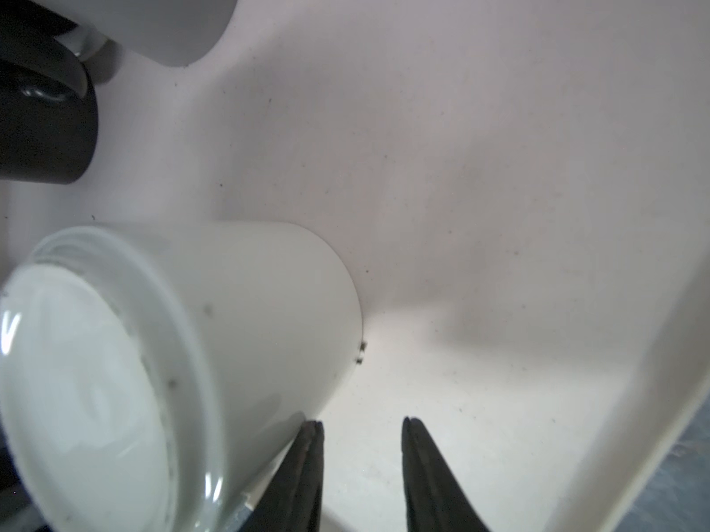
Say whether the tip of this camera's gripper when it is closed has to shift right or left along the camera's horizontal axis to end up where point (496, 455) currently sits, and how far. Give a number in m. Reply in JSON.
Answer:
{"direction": "right", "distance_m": 0.054}

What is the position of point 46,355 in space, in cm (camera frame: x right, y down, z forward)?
(-7.8, 2.1, 7.7)

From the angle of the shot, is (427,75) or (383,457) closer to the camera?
(427,75)

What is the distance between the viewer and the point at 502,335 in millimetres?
108

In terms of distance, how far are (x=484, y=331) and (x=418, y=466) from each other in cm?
5.5

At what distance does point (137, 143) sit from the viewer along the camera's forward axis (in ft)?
0.55

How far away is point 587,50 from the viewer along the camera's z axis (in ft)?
0.28

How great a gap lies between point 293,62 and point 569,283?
0.13 m

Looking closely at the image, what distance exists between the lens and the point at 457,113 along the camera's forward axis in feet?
0.34

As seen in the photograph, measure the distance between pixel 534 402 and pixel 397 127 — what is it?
4.23 inches

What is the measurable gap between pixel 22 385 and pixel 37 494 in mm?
31

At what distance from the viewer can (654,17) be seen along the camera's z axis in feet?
0.26

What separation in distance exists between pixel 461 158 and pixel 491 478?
0.382 feet

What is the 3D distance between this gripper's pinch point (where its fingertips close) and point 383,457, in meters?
0.05

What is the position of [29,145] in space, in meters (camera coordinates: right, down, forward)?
(-0.174, -0.061, 0.162)

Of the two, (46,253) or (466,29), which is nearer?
(46,253)

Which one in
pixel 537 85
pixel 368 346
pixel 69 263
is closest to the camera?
pixel 69 263

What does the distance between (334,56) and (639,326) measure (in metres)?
0.14

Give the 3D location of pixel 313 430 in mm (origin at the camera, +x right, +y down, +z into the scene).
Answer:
(-12, 44, 86)

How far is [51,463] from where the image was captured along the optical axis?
85 millimetres

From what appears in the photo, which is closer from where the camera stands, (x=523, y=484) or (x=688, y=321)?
(x=688, y=321)

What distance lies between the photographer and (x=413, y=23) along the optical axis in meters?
0.10

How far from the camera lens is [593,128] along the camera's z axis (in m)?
0.09

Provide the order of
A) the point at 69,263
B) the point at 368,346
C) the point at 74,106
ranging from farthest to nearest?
the point at 74,106
the point at 368,346
the point at 69,263

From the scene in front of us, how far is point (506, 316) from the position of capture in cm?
10.7

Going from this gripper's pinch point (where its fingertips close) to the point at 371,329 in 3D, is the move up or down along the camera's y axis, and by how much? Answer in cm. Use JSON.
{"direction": "up", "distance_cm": 2.4}

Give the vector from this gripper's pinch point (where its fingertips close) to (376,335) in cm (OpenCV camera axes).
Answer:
(0.8, -2.2, 3.3)
